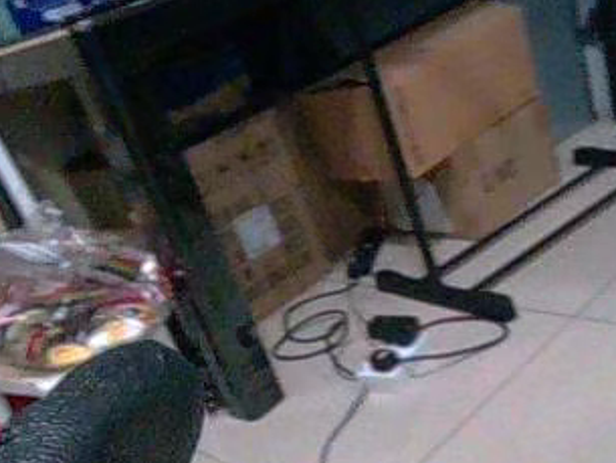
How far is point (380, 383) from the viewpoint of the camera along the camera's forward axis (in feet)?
4.522

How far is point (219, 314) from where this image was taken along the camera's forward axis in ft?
4.523

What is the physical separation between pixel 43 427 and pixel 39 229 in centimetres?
123.0

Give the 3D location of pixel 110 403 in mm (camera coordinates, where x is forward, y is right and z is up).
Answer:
(79, -18, -16)

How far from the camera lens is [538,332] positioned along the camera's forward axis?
135.4 cm

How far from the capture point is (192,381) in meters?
0.088

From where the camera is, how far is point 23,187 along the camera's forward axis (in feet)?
5.081

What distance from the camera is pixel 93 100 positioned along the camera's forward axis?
4.158 feet

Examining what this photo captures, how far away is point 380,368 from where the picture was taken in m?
1.357

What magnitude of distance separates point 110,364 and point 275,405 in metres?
1.383

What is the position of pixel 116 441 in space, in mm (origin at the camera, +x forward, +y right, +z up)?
(76, -17, -19)

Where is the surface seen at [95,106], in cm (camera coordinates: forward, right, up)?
(127.0, -30.3, 17.8)

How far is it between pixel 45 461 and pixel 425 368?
4.402 feet

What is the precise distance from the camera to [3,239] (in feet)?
4.029

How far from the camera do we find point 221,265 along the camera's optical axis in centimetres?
138.0
